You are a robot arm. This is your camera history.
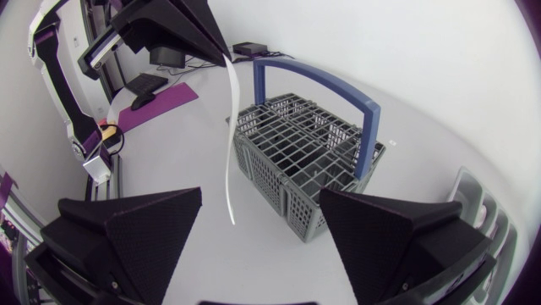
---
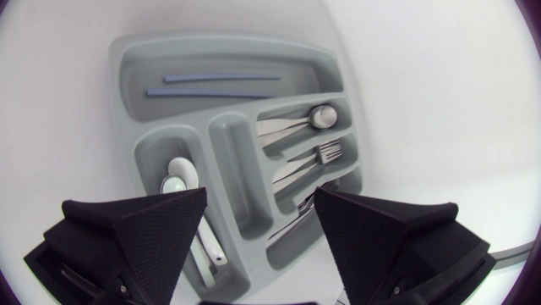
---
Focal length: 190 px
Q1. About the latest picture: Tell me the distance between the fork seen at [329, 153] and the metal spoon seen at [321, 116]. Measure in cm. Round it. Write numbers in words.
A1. seven centimetres

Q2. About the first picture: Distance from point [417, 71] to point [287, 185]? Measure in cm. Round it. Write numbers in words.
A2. sixty-three centimetres

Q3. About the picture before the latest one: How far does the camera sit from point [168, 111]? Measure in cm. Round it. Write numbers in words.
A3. sixty-three centimetres

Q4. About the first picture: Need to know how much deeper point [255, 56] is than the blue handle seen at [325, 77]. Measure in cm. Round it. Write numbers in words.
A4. eighty-three centimetres

